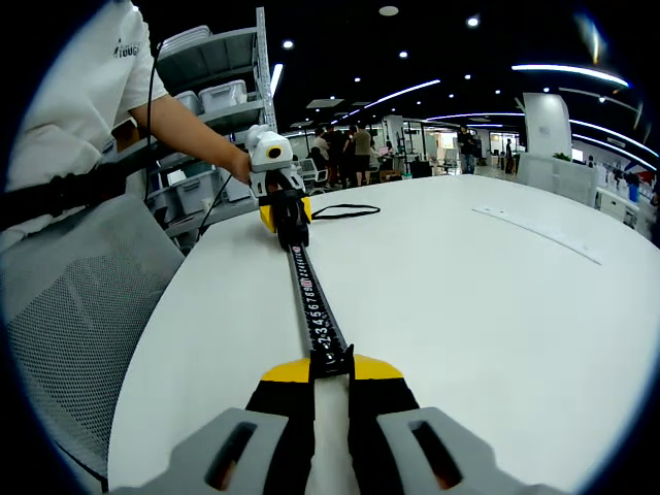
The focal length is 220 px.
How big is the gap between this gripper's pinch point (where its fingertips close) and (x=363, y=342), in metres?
0.03

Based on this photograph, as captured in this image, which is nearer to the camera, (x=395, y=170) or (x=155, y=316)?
(x=155, y=316)

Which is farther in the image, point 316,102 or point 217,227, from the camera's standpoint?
point 316,102

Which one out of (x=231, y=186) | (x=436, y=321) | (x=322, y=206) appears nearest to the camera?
(x=436, y=321)

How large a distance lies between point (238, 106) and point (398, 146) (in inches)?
196.49

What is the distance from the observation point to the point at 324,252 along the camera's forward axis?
0.29 metres

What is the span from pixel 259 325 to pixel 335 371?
0.09 meters

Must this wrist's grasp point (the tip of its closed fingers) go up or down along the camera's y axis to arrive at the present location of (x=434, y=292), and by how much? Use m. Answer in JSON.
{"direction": "up", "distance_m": 0.027}

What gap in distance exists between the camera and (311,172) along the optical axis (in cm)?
397.0

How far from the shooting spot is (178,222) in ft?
3.39

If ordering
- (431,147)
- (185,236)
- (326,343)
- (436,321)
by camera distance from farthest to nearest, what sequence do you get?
(431,147) > (185,236) > (436,321) > (326,343)

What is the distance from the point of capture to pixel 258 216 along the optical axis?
569 millimetres

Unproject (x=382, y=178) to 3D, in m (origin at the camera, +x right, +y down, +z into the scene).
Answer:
(1.003, -1.558, 4.228)

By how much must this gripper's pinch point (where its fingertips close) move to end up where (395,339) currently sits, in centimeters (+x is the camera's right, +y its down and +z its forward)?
(4.0, -0.1, 1.7)

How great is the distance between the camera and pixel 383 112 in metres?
5.20

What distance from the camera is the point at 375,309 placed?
0.18 meters

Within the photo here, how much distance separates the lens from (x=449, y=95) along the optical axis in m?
3.86

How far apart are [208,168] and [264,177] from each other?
121.3cm

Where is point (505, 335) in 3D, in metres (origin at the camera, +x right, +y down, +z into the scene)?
(0.128, 0.061, 0.116)

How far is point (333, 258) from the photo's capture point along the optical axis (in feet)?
0.89

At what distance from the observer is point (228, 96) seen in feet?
3.06

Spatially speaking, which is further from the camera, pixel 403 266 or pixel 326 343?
pixel 403 266

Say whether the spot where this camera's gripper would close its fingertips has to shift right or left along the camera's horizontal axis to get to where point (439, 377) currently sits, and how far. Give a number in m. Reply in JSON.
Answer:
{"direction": "right", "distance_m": 0.061}

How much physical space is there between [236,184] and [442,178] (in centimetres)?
110.9

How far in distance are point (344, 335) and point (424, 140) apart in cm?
623.7

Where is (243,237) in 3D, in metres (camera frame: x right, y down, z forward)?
(-0.181, -0.034, 0.413)

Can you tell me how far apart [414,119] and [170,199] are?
632.2cm
